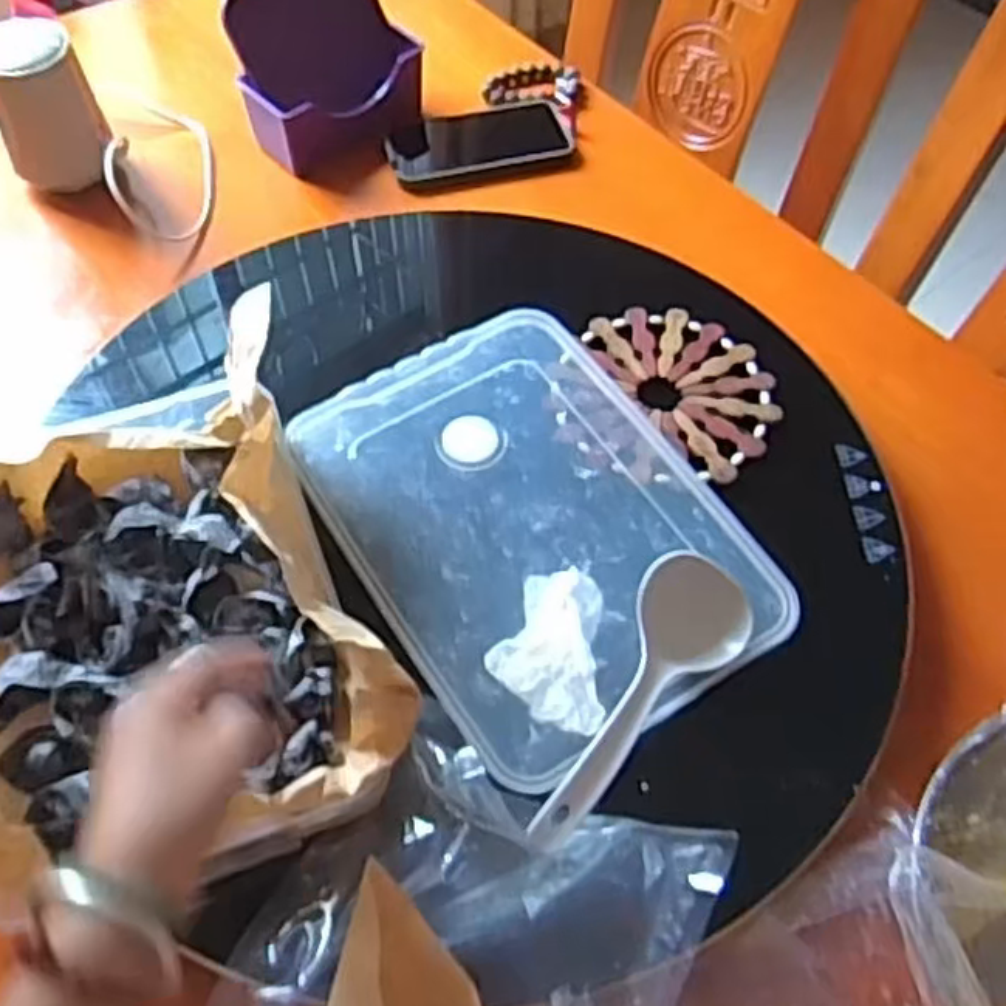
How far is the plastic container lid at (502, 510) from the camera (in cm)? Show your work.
Opposite edges: (424, 347), (667, 718)
Real size ≈ 30.8 cm
Apparent size = √((667 − 424)² + (718 − 347)²) = 443 px
Focal length ≈ 1010 px
Depth = focal length × real size / apparent size = 1010 × 30.8 / 443 = 70.2 cm
